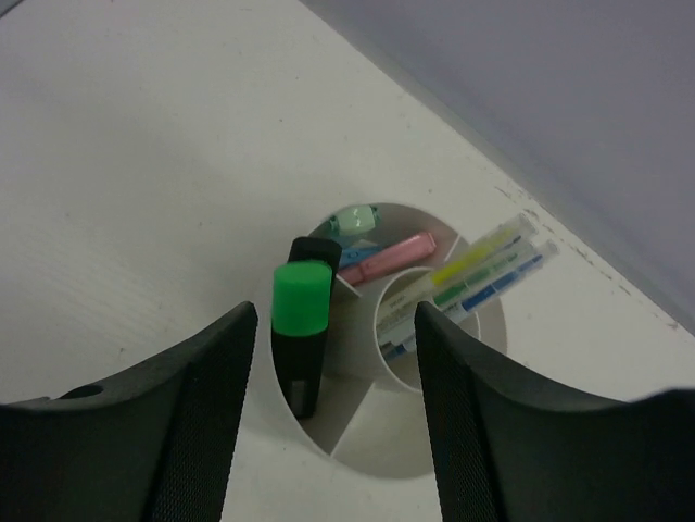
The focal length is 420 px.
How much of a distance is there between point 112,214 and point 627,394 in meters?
0.488

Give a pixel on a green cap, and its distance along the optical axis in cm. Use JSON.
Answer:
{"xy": [298, 326], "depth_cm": 19.2}

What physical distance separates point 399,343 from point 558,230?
0.301 m

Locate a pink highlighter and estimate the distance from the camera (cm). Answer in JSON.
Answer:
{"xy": [389, 257], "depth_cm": 25.8}

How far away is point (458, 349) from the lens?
103 mm

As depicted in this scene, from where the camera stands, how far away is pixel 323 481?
28.4cm

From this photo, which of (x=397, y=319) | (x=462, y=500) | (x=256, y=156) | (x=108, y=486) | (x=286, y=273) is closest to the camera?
(x=108, y=486)

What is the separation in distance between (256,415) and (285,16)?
0.319 meters

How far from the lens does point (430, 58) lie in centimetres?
40.2

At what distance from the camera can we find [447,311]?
20.8 centimetres

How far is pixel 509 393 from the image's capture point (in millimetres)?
75

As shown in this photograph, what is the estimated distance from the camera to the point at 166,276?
0.891ft

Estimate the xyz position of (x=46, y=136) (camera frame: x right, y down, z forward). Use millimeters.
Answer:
(-192, -79, 261)

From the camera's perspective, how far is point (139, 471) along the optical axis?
2.77 inches

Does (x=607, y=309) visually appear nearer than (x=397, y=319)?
No

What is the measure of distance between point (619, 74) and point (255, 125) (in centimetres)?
29.2

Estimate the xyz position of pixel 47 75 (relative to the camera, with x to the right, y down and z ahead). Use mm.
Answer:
(-197, -121, 269)

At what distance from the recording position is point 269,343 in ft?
0.649

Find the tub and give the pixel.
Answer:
[384, 435]

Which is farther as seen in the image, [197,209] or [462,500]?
[197,209]
